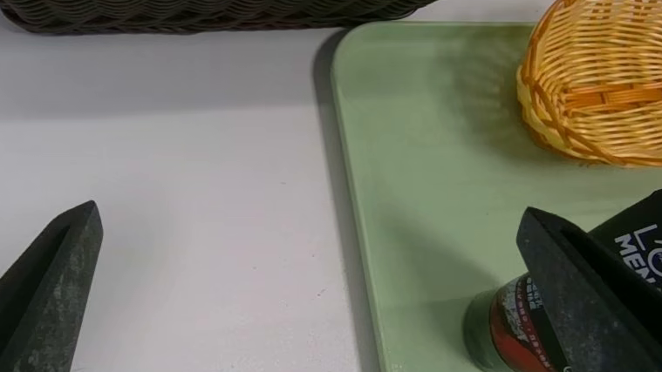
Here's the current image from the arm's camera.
The difference in camera distance, the small yellow scalloped basket at pixel [658, 80] minus the dark cone packet at pixel [509, 333], is 4.7 in.
Between the surface at [658, 201] and the surface at [362, 279], the one lying at greater depth is the surface at [362, 279].
Between the green tray at pixel [430, 183] and the surface at [71, 19], the one more in the foreground is the surface at [71, 19].
Measured from the camera, the surface at [139, 57] is 12.0 in away.
